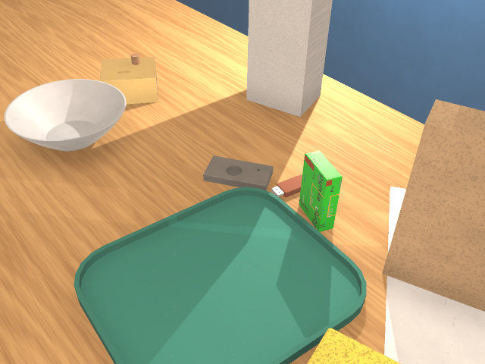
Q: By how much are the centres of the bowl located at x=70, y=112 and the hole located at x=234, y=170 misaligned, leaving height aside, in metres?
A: 0.230
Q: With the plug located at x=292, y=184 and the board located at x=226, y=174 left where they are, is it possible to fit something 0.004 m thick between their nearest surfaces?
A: yes
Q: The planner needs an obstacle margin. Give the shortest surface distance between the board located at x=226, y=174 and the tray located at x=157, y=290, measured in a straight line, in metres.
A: 0.009
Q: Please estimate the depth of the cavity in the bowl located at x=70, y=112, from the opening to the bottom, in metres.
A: 0.042
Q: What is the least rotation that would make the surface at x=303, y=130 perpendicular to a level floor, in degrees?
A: 90
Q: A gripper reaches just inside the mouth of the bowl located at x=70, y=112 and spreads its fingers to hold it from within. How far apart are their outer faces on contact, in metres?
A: 0.146
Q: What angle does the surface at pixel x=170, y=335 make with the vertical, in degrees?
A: 90
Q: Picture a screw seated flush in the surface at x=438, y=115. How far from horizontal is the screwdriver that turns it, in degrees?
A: 90
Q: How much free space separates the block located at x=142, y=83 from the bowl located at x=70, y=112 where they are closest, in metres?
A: 0.009
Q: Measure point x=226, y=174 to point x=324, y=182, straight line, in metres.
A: 0.143
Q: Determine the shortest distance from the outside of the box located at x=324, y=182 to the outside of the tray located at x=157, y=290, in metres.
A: 0.007
